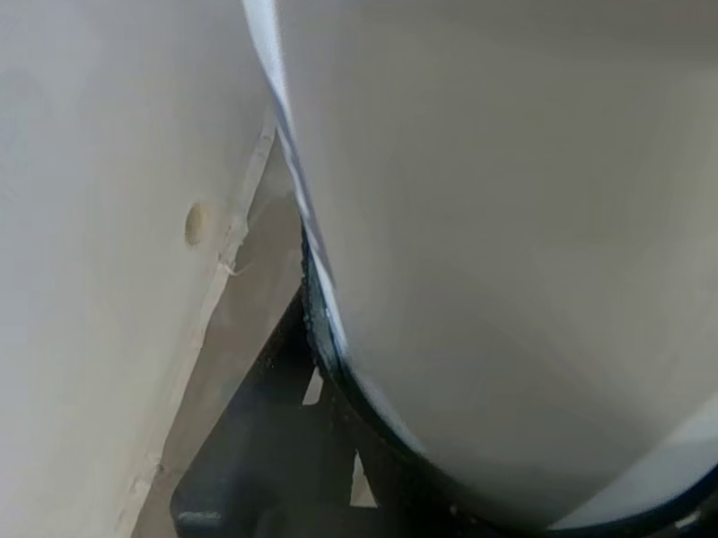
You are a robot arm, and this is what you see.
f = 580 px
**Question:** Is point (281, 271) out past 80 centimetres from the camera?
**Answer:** Nope

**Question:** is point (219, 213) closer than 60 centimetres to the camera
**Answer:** Yep

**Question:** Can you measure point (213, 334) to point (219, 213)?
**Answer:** Roughly 6.6 centimetres.

